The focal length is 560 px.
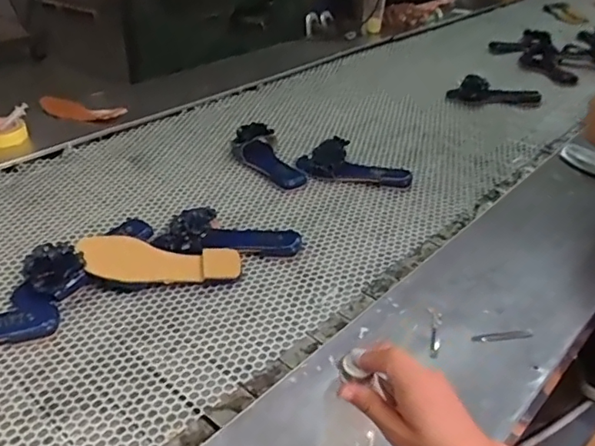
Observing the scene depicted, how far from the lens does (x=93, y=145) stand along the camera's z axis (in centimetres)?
132.7

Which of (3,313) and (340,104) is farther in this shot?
(340,104)

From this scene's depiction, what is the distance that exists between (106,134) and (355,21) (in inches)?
44.69

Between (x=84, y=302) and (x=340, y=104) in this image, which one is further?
(x=340, y=104)

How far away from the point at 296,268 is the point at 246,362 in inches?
8.78

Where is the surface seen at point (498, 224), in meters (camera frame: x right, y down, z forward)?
(0.358, 0.003, 0.998)

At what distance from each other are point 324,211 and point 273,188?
0.431ft

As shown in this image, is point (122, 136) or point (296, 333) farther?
point (122, 136)

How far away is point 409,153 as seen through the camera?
1290mm

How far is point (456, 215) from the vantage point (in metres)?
1.084

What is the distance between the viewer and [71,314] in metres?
0.850

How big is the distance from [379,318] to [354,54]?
4.864 feet

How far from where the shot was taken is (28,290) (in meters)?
0.880

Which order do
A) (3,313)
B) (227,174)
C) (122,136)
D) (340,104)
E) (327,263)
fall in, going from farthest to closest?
1. (340,104)
2. (122,136)
3. (227,174)
4. (327,263)
5. (3,313)

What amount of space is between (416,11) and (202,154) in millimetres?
1388

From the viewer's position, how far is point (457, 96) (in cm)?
157.3

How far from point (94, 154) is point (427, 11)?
1553mm

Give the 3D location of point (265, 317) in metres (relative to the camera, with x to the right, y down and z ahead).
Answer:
(-0.048, 0.143, 0.851)

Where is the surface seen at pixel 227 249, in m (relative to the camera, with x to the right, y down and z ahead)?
(-0.119, 0.045, 0.947)

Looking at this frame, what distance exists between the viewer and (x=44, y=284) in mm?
846

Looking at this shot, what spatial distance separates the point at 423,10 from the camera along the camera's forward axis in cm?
227.2

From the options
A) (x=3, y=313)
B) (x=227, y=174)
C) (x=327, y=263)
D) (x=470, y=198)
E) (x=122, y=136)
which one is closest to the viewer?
(x=3, y=313)

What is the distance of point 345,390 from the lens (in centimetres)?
49.1
